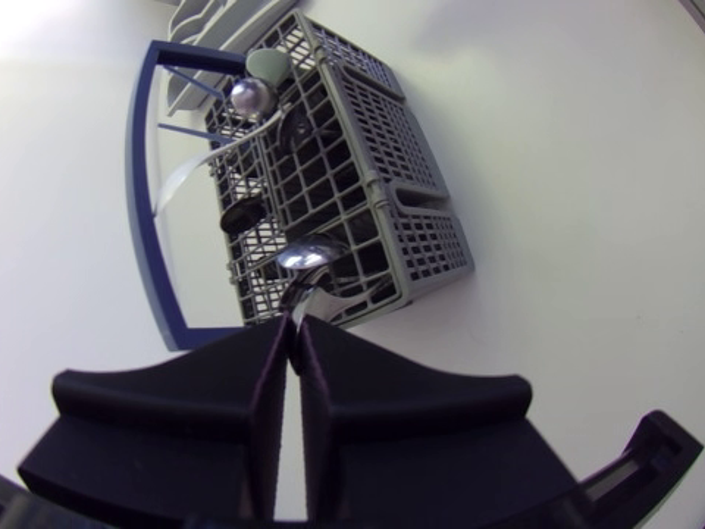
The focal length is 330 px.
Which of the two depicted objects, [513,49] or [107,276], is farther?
[107,276]

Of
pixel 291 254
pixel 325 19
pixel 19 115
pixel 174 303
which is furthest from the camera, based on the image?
pixel 19 115

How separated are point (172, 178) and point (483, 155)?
22.0cm

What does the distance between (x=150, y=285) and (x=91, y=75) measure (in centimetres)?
92.5

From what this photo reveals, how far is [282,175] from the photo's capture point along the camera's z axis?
8.21 inches

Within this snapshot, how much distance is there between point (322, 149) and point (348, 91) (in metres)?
0.048

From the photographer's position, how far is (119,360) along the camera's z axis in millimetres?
503

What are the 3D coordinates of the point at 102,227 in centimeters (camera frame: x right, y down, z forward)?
(-51.9, -7.2, 55.1)

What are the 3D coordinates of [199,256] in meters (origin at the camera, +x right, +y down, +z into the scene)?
(-0.271, -0.012, 0.546)

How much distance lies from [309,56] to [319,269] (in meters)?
0.139

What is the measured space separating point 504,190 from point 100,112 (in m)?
0.893

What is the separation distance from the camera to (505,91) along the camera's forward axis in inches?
8.56

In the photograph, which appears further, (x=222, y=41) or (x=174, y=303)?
(x=222, y=41)

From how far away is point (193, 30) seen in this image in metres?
0.507

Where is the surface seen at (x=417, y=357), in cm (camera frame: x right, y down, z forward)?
(6.1, 8.4, 29.0)

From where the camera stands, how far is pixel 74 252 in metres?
0.489

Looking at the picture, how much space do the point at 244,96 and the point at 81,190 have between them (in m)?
0.635

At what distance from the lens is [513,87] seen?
21.3 centimetres

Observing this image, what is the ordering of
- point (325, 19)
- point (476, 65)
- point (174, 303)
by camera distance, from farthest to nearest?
1. point (325, 19)
2. point (476, 65)
3. point (174, 303)

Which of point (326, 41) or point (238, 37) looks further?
point (238, 37)

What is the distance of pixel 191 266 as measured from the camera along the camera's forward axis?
570mm

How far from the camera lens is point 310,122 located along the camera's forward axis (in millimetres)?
188

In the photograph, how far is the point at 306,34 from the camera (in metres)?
0.183
